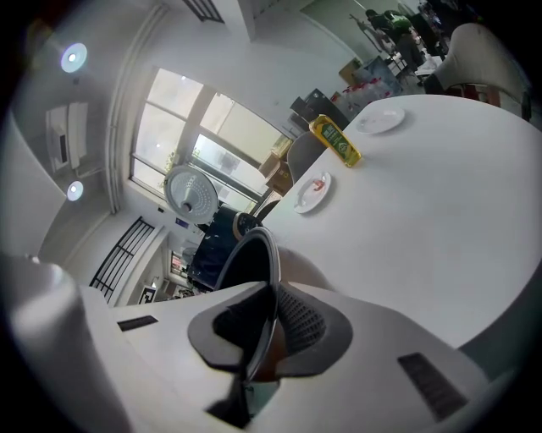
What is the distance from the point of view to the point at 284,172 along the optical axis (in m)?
2.643

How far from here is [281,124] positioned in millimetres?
2642

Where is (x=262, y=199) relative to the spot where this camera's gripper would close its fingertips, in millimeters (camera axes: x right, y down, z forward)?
(-352, -762, 4096)

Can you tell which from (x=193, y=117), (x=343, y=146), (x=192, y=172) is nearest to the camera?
(x=343, y=146)

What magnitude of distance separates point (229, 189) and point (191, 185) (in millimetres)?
3750

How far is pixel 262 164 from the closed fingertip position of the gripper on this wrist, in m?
3.283

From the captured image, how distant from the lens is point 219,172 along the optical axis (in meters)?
3.626

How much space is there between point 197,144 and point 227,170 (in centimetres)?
117.9

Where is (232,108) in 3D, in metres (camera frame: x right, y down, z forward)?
(-1.025, -2.839, 2.579)

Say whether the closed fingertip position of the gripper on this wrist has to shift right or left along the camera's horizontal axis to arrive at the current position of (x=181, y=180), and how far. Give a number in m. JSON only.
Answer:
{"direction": "left", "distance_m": 0.382}

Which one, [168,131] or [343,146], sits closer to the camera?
[343,146]

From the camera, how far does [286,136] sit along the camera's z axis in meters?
3.028

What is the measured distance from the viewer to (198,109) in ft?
8.138

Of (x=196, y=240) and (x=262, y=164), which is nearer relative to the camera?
(x=262, y=164)

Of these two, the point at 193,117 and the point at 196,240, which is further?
the point at 196,240

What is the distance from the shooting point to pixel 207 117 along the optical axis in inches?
105.35

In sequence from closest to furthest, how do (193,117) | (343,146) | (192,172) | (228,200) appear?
(343,146) < (192,172) < (193,117) < (228,200)

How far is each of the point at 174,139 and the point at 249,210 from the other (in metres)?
3.317

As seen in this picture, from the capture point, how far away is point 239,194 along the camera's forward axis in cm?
410.5

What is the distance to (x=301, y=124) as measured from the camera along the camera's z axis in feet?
6.160

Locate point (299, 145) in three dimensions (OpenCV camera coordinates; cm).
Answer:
(20.1, -57.9, 89.3)

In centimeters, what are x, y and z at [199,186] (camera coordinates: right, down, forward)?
(-30.7, -14.3, 48.7)

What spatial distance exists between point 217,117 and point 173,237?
16.739ft

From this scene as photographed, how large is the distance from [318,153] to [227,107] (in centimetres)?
325.4

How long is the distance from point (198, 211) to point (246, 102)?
3.234m

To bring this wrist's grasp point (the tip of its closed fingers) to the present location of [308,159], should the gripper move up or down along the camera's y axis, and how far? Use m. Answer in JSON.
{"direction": "up", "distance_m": 0.526}

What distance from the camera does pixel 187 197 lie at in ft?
1.669
